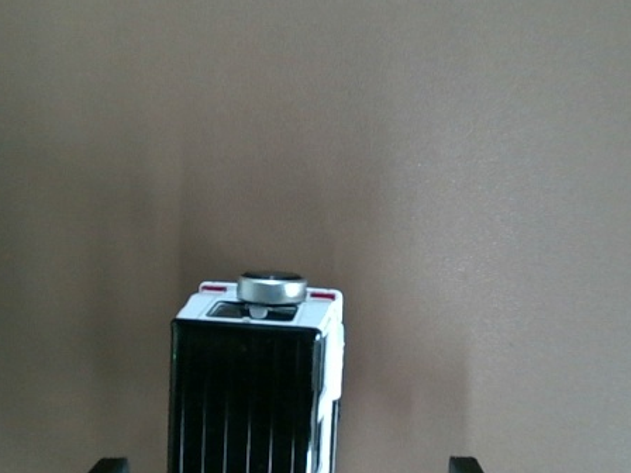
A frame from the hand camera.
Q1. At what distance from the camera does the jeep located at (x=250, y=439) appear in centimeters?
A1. 14.6

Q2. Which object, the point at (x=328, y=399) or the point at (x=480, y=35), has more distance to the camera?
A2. point at (x=480, y=35)

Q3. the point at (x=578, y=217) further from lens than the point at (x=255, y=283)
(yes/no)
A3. Yes.

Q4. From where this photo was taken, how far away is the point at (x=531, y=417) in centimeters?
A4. 18.8

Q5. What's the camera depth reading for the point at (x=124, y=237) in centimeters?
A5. 19.8

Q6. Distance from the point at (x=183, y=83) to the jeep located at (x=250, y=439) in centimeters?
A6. 12.2

